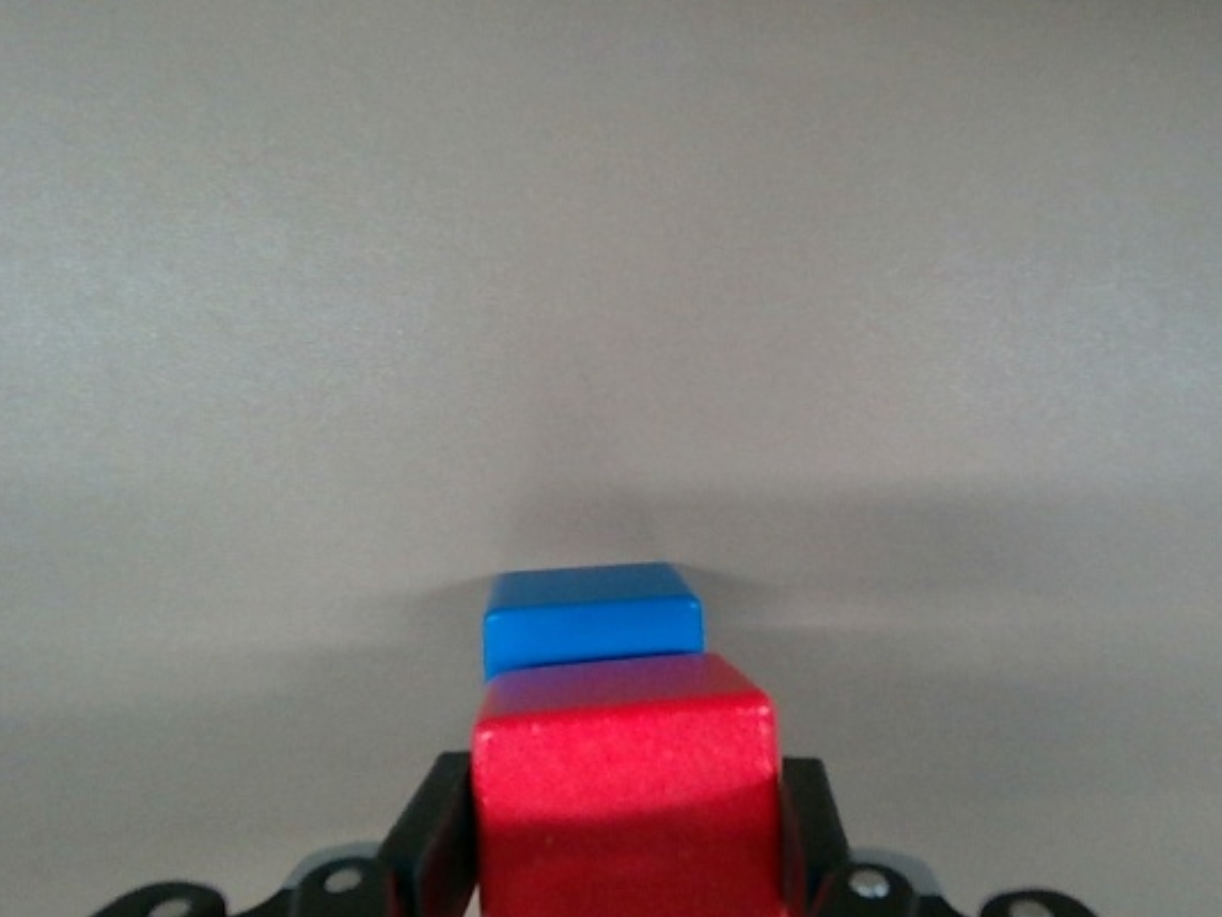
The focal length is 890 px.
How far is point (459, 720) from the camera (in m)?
0.245
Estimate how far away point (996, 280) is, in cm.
25.7
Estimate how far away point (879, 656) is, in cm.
26.1
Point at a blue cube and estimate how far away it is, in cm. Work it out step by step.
Pixel: (594, 615)
Edges: (482, 629), (698, 600)
Size in pixels = sqrt((698 - 482)**2 + (629 - 600)**2) = 218 px
True size ~ 4.8 cm
Depth = focal length * true size / size in pixels = 890 * 4.8 / 218 = 19.6 cm
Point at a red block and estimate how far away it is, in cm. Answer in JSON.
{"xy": [624, 858], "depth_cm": 14.2}
